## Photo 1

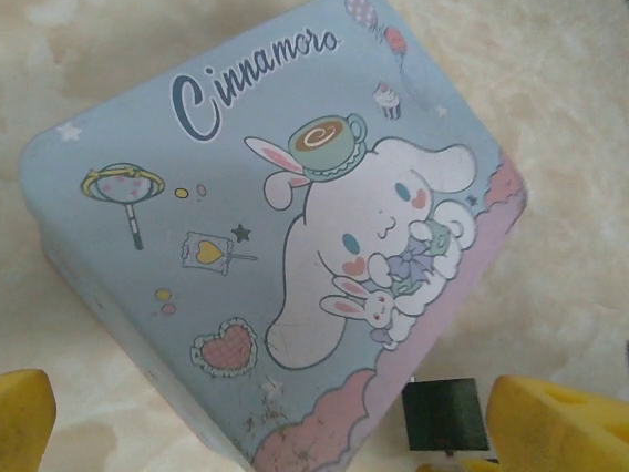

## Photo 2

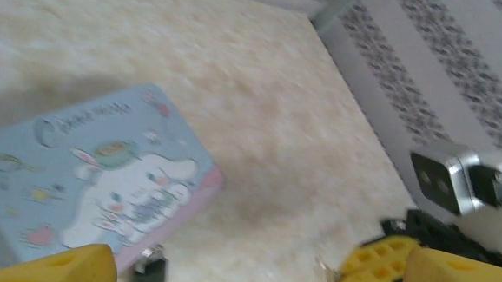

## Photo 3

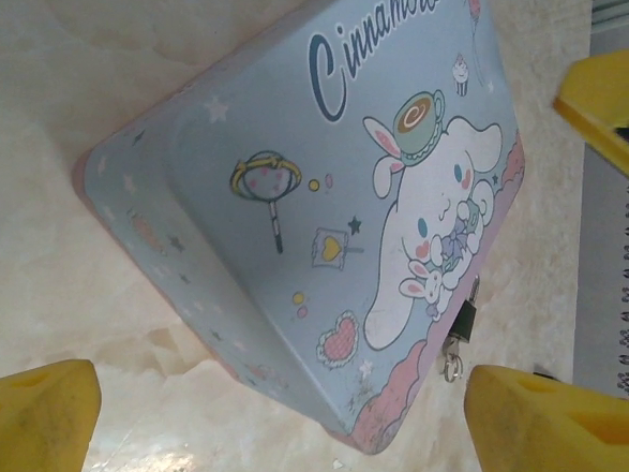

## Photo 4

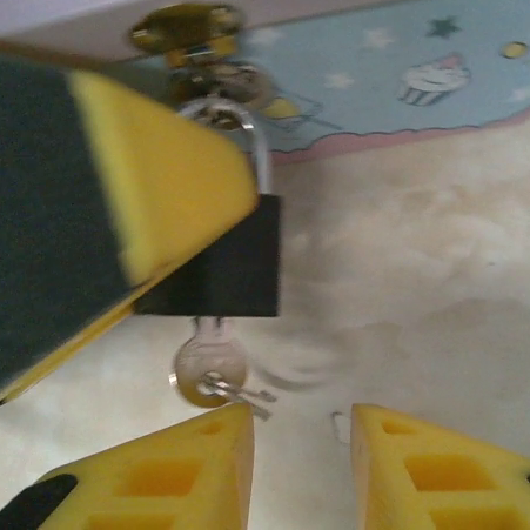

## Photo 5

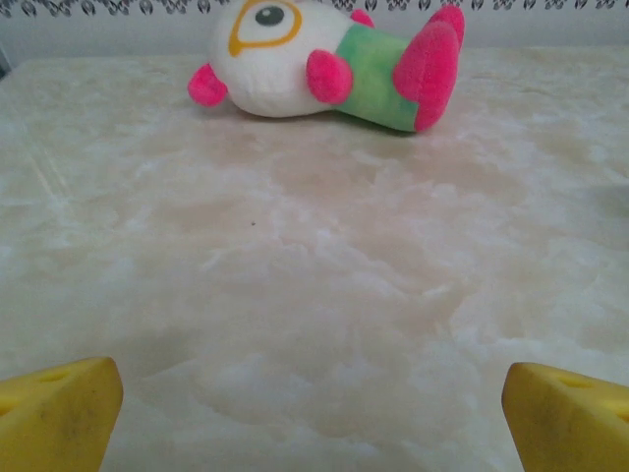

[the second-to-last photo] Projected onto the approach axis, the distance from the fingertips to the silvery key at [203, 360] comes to 14 mm.
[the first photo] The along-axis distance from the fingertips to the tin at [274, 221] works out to 58 mm.
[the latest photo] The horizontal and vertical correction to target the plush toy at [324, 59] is 8 mm to the right and 67 mm up.
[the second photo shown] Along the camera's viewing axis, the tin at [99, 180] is 258 mm out.
